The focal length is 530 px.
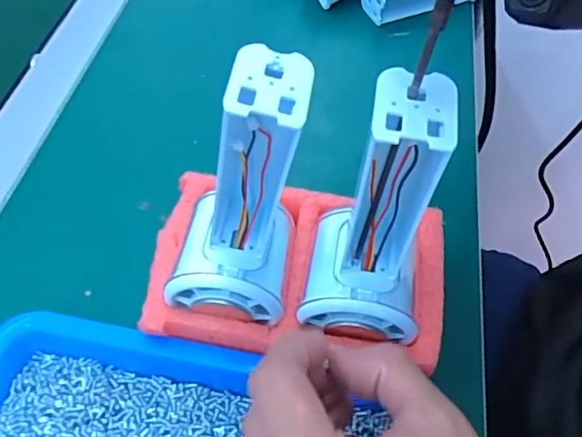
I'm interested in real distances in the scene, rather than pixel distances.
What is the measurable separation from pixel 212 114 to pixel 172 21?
0.278 feet

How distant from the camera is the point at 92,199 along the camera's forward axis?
405 mm

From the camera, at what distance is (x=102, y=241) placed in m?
0.406

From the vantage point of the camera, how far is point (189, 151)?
0.433 metres

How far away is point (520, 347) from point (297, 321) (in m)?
0.231

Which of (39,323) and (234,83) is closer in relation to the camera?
(234,83)

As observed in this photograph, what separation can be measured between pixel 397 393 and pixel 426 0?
37.5 centimetres

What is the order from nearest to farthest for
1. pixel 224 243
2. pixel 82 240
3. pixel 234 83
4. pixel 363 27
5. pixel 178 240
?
pixel 234 83 → pixel 224 243 → pixel 178 240 → pixel 82 240 → pixel 363 27

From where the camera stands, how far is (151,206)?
1.388 ft

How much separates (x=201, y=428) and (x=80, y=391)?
0.062 metres

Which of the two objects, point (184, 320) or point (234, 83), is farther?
point (184, 320)

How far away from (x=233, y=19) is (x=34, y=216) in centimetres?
22.5

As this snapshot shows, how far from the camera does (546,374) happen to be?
0.341m

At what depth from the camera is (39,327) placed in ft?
0.862

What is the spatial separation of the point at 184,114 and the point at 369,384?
30.1 centimetres

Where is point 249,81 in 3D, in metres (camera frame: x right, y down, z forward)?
(-0.013, -0.043, 0.167)

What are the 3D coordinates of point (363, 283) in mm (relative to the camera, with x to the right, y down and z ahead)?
(32, 29, 236)

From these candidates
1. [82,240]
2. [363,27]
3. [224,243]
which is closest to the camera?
[224,243]

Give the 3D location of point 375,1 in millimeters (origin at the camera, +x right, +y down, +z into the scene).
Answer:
(71, -182, 446)

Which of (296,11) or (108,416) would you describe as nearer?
(108,416)

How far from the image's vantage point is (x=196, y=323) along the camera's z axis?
25.1cm

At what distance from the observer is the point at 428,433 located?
6.52 inches

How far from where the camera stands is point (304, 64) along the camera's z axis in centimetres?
17.6
